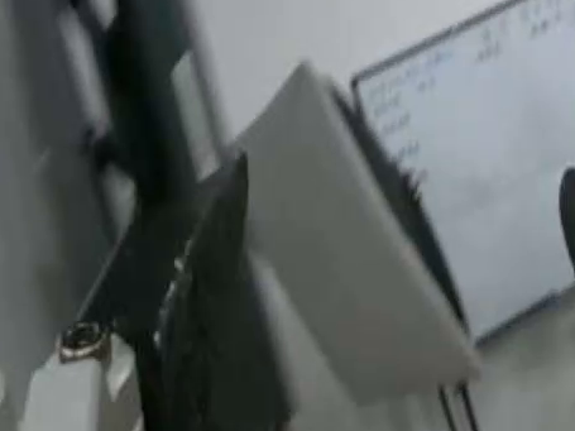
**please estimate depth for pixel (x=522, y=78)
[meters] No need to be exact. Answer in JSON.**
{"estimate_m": 2.51}

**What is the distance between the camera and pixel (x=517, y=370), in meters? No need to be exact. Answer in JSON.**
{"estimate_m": 2.54}

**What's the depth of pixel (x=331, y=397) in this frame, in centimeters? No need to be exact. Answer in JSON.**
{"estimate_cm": 248}

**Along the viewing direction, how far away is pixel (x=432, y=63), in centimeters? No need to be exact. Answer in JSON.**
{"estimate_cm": 253}

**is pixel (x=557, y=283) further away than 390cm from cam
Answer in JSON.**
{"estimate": false}

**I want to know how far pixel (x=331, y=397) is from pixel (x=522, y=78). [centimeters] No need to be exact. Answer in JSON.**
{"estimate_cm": 129}

